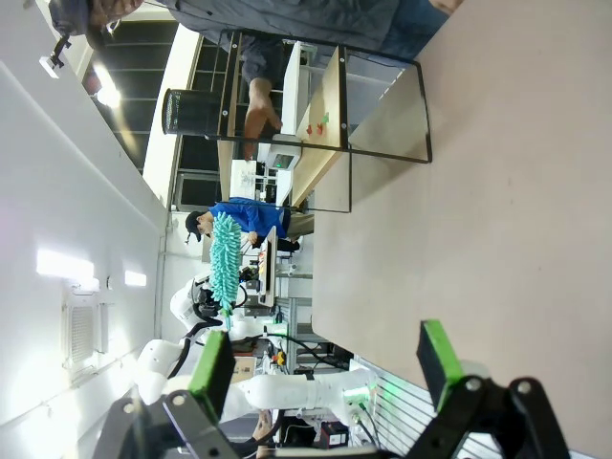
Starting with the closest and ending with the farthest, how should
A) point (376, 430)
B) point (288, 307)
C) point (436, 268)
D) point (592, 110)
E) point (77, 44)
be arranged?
point (592, 110)
point (436, 268)
point (376, 430)
point (288, 307)
point (77, 44)

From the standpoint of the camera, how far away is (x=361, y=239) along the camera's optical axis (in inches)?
32.54

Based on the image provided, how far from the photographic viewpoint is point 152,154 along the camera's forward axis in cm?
476.5

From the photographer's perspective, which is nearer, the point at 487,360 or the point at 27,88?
the point at 487,360

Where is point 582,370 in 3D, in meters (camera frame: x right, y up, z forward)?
(0.255, -0.123, 0.226)

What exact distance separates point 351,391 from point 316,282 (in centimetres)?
40.5

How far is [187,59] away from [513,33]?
572.8 cm

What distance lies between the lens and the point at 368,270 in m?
0.781

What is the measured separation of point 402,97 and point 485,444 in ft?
2.297

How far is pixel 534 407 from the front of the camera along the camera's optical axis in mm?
74

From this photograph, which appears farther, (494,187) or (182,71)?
(182,71)

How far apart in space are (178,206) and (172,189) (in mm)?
269

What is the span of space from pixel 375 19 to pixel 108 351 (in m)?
3.733

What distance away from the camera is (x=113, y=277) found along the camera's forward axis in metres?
3.305

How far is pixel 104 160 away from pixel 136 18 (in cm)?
370.0

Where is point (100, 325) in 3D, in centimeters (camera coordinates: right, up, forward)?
(-206.0, -88.7, 294.2)

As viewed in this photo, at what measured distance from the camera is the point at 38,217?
6.206ft

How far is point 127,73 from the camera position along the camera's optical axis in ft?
15.734

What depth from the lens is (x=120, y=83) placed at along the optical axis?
4.774 metres

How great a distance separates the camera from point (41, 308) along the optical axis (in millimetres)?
1930

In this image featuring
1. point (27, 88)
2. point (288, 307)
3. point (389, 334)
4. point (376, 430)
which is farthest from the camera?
point (288, 307)

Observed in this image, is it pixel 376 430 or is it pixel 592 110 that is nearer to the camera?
pixel 592 110

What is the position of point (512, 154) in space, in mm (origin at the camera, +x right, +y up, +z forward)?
(243, 98, 350)
